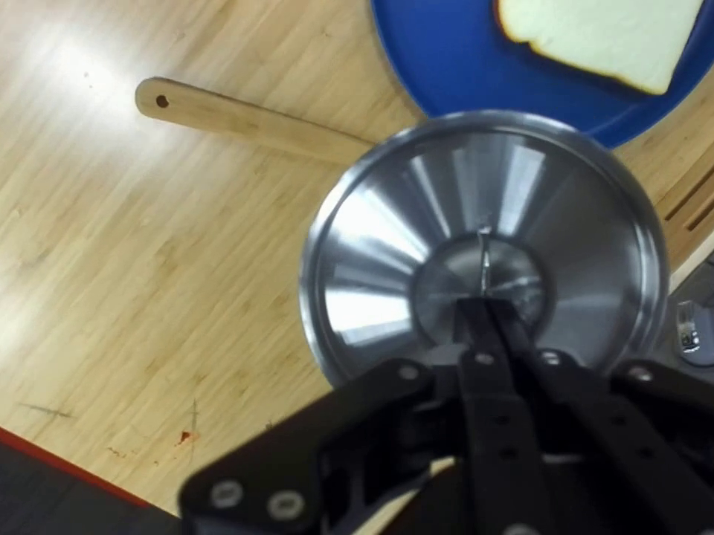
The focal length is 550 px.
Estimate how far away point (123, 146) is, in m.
0.35
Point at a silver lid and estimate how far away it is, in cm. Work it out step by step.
Location: (570, 223)
Opposite edges: (301, 256), (661, 231)
Size in the image = √((661 − 301)² + (256 − 231)²) = 361 px
Actual size ≈ 12.2 cm
Depth = focal length × actual size / size in the image = 550 × 12.2 / 361 = 18.6 cm
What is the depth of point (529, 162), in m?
0.18
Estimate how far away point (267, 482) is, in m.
0.09
